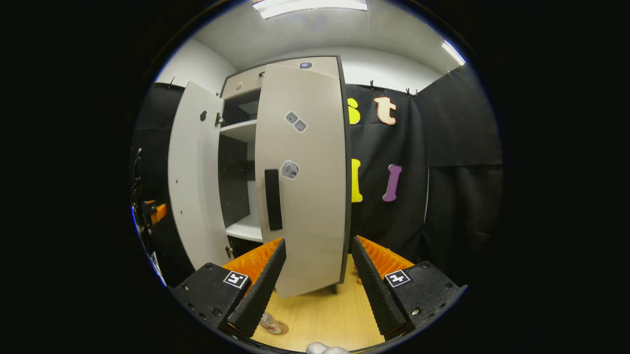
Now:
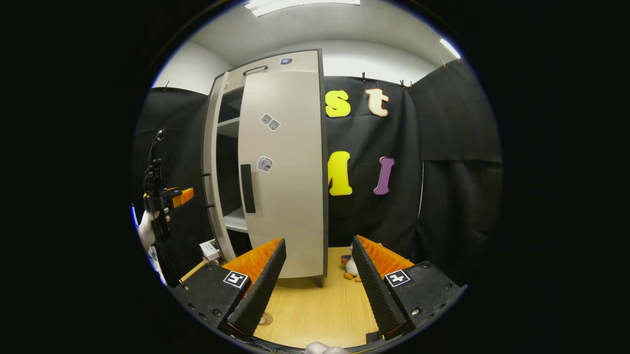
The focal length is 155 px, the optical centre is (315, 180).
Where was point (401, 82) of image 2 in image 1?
[407, 91]
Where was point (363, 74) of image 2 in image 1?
[371, 83]
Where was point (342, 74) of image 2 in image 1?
[351, 82]
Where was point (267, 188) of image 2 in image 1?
[290, 194]
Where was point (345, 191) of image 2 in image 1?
[356, 198]
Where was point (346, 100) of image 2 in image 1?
[356, 108]
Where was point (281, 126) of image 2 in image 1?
[308, 128]
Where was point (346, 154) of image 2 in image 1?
[357, 162]
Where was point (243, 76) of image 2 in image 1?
[259, 77]
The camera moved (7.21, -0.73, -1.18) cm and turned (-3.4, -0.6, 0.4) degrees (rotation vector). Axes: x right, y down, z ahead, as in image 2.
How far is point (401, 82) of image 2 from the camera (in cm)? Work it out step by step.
Same point in image 1: (407, 91)
Lens distortion: too large to triangulate
Estimated depth: about 85.4 cm
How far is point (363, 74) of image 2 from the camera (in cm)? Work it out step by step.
Same point in image 1: (371, 83)
Lens distortion: too large to triangulate
Estimated depth: about 84.0 cm
